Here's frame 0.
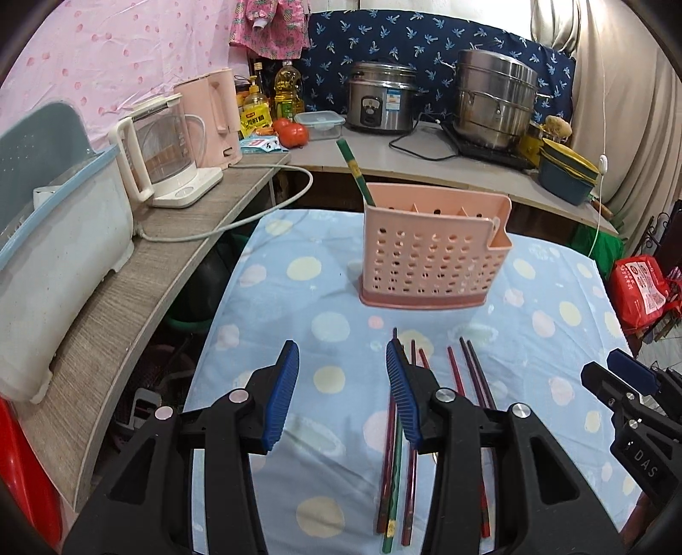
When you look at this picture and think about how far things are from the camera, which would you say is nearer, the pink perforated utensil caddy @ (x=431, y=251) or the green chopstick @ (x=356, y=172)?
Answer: The green chopstick
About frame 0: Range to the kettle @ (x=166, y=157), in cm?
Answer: 38.3 centimetres
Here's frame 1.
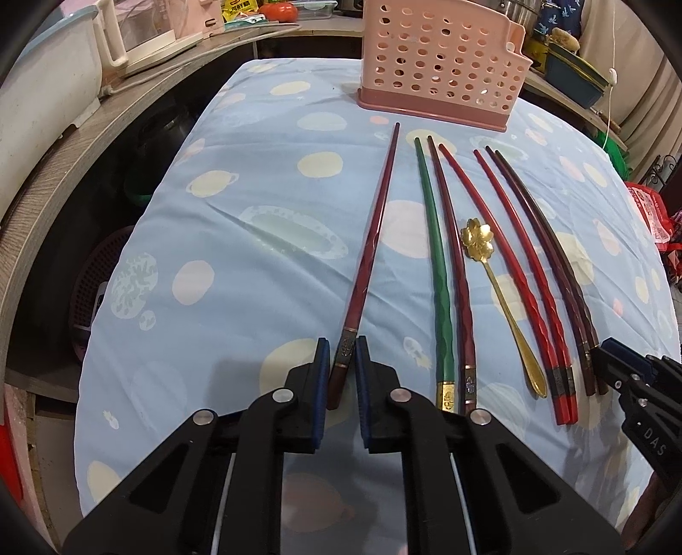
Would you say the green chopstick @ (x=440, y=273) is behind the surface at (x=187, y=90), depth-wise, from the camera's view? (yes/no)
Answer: No
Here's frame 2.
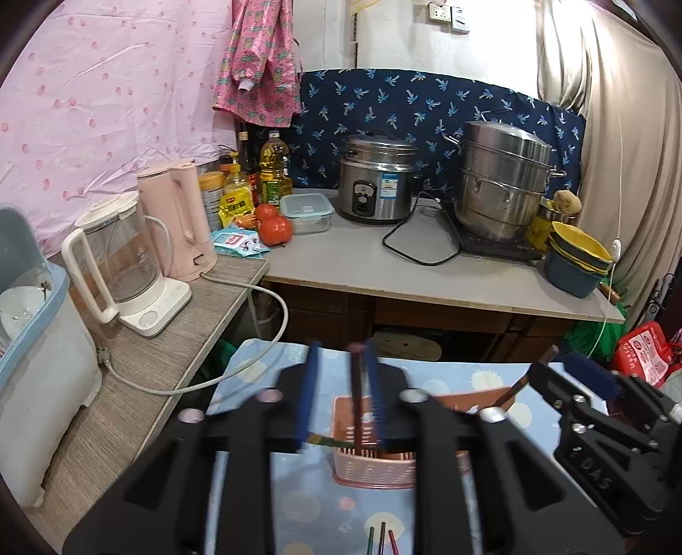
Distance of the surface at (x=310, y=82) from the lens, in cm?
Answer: 79.1 centimetres
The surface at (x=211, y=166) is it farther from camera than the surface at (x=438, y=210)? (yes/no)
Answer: No
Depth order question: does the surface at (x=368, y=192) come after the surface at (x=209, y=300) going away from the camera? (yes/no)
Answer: Yes
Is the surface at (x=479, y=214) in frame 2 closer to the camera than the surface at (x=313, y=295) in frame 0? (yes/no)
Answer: No
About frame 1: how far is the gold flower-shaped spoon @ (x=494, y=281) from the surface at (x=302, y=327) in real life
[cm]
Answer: 11.8 centimetres
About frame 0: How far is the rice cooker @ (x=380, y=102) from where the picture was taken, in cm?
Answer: 69.2 centimetres
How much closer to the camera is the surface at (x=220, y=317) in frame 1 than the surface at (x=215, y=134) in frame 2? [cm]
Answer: 63.6 centimetres
